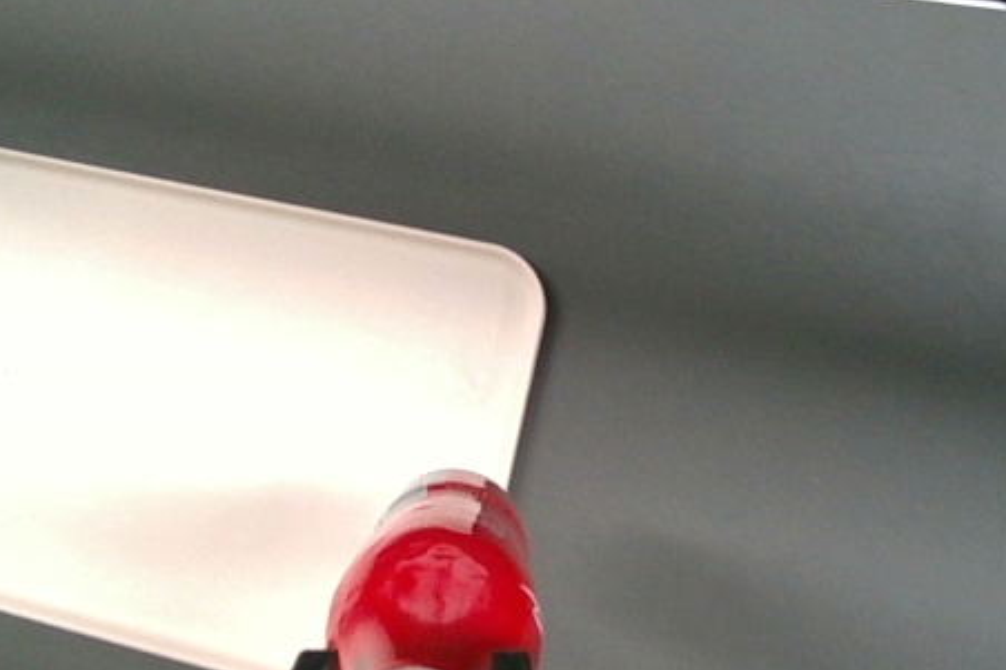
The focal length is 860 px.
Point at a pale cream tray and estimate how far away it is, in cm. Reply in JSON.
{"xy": [165, 392], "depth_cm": 50.3}
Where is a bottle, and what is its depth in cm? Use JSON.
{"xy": [437, 593], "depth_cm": 16.6}
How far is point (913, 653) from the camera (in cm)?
45.5
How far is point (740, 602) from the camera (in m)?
0.466
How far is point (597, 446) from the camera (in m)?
0.474
